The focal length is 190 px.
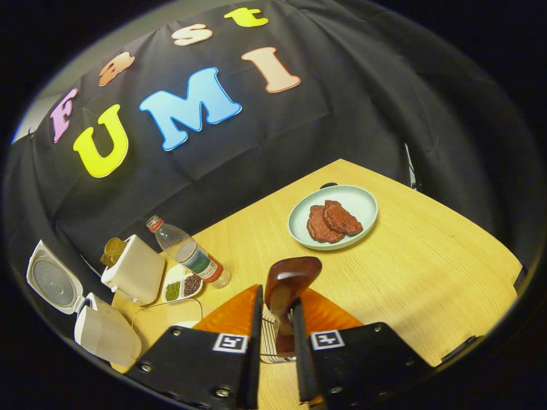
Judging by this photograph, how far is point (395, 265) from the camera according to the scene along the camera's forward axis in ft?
0.74

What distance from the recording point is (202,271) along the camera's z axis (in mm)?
321

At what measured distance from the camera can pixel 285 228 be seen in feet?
1.43

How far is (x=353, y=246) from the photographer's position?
0.30 metres

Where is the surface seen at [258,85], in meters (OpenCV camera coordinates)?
(-0.057, -0.516, 0.558)

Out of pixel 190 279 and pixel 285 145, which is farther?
pixel 285 145

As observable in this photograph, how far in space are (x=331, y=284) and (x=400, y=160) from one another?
0.72 metres

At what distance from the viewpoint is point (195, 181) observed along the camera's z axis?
674 mm

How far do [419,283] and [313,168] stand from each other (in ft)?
2.05

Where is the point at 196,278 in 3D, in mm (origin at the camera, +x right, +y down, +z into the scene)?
(-194, 207, 398)

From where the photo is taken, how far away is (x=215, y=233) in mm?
571

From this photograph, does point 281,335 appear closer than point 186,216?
Yes

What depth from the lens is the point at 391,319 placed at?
0.16m

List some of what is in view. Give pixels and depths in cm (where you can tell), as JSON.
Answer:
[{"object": "open rice cooker", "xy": [103, 336]}, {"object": "plastic bottle", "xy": [188, 253], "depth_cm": 30.3}, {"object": "wooden spoon", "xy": [289, 285], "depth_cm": 9.4}, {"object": "plate", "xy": [356, 196], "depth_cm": 38.0}, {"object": "toaster", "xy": [134, 270], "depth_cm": 37.9}, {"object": "wire holder", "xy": [271, 341]}]

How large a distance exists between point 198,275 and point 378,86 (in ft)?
3.06

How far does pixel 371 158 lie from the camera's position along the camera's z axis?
69.1 cm

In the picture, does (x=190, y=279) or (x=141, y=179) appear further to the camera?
(x=141, y=179)

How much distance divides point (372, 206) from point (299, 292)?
298mm
